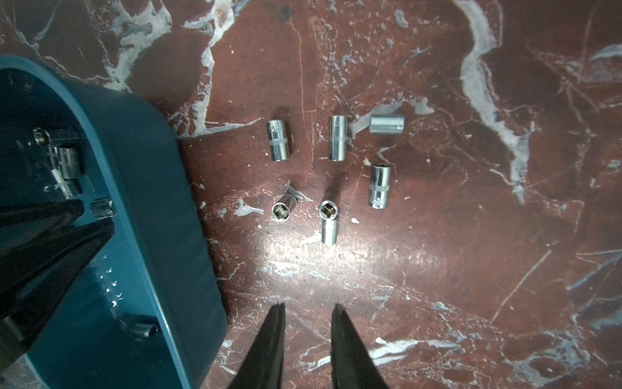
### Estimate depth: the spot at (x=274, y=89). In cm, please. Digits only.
14.7

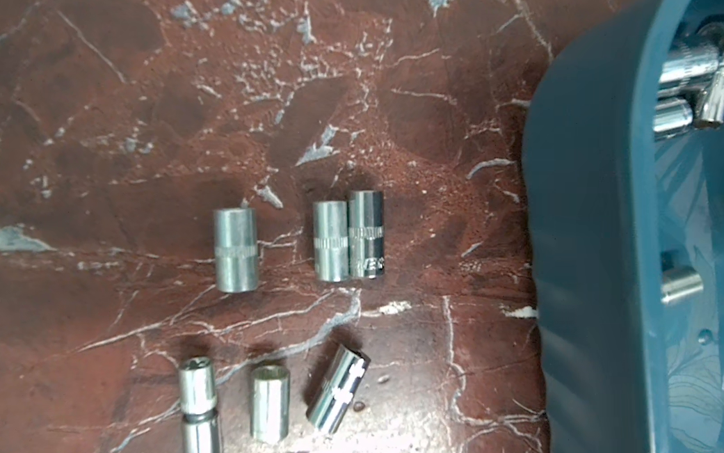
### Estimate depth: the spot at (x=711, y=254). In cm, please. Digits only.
18.8

